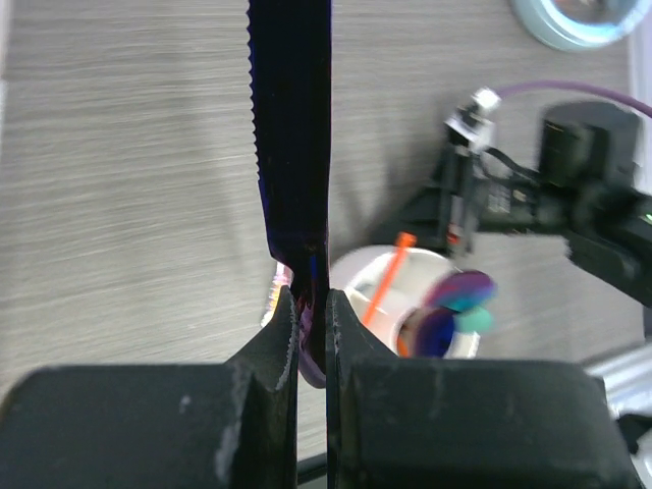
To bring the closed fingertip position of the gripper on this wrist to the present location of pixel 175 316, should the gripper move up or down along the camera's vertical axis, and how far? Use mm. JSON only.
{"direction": "down", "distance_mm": 49}

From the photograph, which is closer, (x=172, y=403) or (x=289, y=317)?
(x=172, y=403)

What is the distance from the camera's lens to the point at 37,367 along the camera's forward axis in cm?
35.0

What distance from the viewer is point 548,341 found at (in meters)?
0.539

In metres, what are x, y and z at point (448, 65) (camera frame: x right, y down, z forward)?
(0.142, -0.210, 0.462)

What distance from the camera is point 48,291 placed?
34.9 cm

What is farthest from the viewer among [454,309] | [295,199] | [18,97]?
[18,97]

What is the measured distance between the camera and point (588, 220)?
32.1 cm

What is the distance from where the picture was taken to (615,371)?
1.911 feet

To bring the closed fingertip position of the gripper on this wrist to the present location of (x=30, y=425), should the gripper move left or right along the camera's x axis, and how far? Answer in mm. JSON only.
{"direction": "left", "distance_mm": 19}

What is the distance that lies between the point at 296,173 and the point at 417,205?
0.317 m

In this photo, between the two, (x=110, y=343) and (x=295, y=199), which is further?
(x=110, y=343)

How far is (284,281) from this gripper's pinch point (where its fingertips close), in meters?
0.270

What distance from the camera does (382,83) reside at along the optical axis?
43.7 cm

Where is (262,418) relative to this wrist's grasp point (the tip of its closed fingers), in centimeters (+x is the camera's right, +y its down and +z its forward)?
(-0.4, 0.2, -10.2)

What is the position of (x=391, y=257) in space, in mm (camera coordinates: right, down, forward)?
(58, 9, 359)

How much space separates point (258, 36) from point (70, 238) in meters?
0.340

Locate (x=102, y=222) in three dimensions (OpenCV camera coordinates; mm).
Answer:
(-203, -22, 359)

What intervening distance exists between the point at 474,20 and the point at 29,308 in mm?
554

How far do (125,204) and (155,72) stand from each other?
0.124m

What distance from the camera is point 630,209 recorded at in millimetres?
313

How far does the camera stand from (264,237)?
0.407m

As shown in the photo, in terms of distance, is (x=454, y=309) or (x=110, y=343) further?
(x=110, y=343)

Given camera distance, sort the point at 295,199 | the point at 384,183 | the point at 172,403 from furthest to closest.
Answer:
the point at 384,183 → the point at 295,199 → the point at 172,403

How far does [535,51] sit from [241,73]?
14.66 inches

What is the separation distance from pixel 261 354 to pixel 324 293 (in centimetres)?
5.2

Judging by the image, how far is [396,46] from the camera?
0.440m
